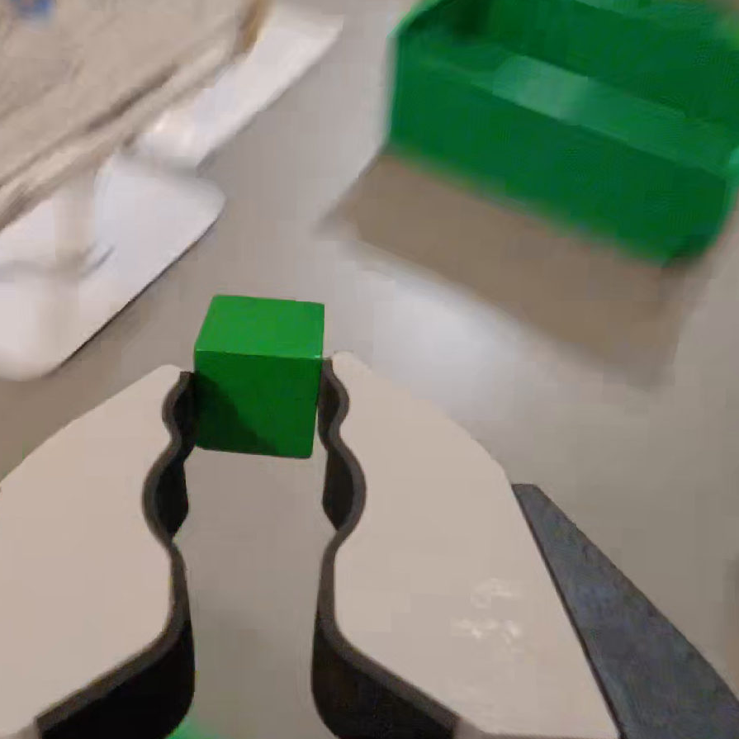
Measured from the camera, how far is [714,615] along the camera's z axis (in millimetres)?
396

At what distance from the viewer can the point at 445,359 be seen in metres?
0.488

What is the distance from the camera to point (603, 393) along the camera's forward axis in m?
0.492

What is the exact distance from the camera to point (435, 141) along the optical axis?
61.3 centimetres

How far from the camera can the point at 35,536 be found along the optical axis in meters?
0.078

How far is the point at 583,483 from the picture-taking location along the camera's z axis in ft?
1.439

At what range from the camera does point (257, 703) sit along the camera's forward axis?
314 millimetres
